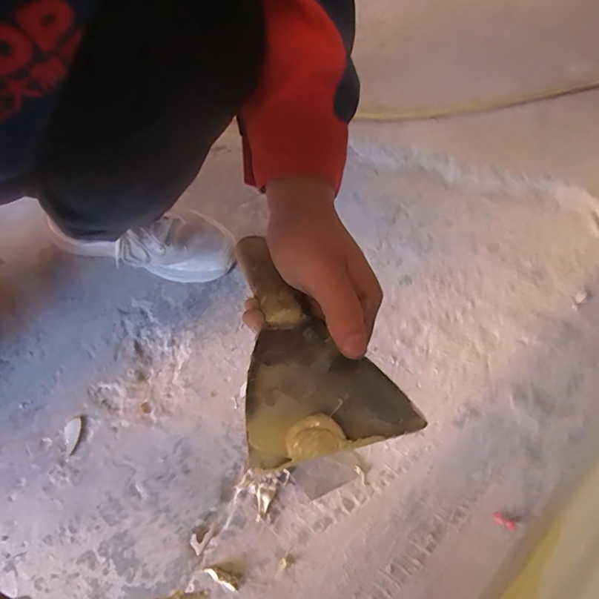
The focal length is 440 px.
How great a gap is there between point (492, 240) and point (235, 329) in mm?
433

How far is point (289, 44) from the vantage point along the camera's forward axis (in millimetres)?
300

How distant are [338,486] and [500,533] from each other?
0.610 feet

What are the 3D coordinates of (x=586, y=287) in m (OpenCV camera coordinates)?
(0.436, -0.019, 0.669)

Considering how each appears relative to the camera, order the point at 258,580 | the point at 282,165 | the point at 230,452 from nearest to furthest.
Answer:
the point at 282,165 → the point at 258,580 → the point at 230,452

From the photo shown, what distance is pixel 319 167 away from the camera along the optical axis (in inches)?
12.56

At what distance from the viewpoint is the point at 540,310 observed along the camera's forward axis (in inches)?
25.13

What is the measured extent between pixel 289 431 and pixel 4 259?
63.1 centimetres

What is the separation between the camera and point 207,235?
2.075ft

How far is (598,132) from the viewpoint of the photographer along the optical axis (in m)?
0.80

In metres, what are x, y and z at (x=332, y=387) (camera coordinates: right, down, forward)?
(0.019, 0.051, 0.253)

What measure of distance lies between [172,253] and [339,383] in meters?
0.41

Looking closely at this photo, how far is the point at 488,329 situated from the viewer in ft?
2.04

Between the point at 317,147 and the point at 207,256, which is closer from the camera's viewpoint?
the point at 317,147

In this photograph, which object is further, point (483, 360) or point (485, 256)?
point (485, 256)

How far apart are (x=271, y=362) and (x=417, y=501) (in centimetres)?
35.2

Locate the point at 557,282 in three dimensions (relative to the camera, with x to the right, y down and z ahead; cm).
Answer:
(39.4, -2.7, 67.1)

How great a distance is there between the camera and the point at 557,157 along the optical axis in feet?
2.55

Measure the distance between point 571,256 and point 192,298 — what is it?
1.948ft

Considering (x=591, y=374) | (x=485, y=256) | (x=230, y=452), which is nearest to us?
(x=230, y=452)

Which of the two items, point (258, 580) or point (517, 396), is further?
point (517, 396)

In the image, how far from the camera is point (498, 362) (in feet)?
1.97

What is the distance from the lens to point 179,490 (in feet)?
1.68
